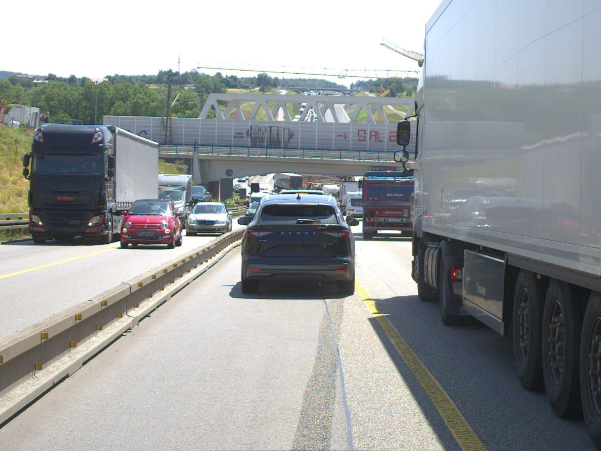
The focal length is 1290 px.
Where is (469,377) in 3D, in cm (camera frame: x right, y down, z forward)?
(147, 132, 1123)

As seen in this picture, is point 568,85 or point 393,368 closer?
point 568,85

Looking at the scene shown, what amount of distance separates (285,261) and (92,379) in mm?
8631

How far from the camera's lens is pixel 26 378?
921cm

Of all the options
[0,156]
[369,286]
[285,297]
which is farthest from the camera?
[0,156]

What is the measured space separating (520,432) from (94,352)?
4557 mm

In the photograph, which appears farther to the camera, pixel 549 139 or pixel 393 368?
pixel 393 368

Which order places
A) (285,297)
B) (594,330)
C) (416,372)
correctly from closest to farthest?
(594,330)
(416,372)
(285,297)

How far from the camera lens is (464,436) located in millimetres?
8440

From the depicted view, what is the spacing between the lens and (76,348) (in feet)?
36.6

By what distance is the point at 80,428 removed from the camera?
8587 mm

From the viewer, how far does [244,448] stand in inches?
311

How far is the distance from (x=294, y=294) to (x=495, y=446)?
12598 millimetres

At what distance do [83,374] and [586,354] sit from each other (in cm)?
447

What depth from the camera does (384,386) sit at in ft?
35.1

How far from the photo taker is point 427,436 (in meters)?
8.40

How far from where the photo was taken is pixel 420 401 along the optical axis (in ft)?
32.5

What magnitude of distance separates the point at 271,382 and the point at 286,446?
2.83m

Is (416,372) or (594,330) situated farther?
(416,372)

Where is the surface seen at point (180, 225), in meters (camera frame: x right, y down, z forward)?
(-3.67, 0.01, 39.35)

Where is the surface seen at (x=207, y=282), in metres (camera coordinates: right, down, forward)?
(-1.68, 1.01, 23.19)

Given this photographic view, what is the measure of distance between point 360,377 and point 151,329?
444 centimetres

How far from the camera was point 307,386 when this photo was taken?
34.7 ft
